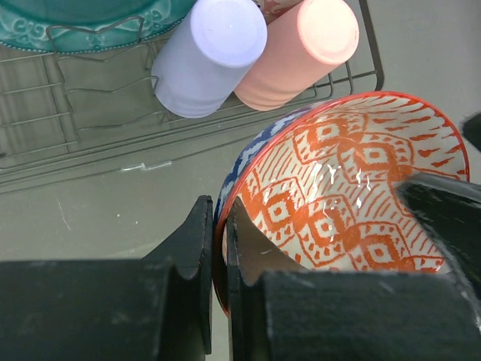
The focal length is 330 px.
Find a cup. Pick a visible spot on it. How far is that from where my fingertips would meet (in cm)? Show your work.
Where the fingertips would meet: pixel (220, 203), depth ≈ 14.9 cm
Cup: pixel (212, 48), depth ≈ 23.3 cm
Ahead = object depth - fingertip depth = 23.3 - 14.9 = 8.4 cm
Right of the fingertips ≈ -0.5 cm
Down from the fingertips ≈ -10.0 cm
Straight-line distance = √(ahead² + right² + down²) = √(8.4² + (-0.5)² + (-10.0)²) = 13.1 cm
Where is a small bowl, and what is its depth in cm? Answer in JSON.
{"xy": [315, 179], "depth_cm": 17.2}
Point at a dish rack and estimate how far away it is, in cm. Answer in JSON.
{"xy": [37, 118], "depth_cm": 31.9}
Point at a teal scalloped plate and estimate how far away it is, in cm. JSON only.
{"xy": [6, 2], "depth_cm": 25.2}
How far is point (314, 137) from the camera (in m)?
0.156
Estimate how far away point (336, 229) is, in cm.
17.8
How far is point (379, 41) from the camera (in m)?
0.476
